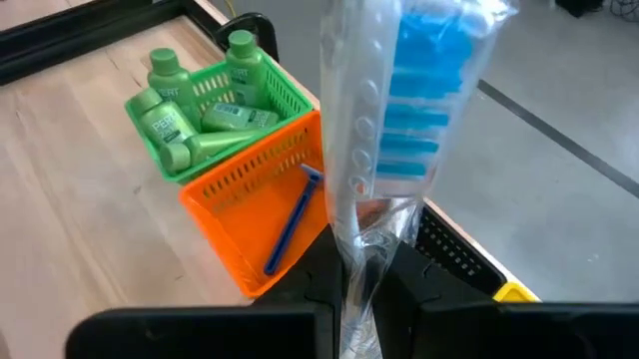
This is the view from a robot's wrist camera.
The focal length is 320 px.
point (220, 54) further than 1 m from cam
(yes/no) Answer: No.
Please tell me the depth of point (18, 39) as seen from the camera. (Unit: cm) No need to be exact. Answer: 42
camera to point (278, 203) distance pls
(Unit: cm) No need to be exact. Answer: 33
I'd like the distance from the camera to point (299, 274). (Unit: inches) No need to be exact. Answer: 3
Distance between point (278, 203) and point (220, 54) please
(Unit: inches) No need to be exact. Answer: 10
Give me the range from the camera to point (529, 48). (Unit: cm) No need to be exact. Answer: 184
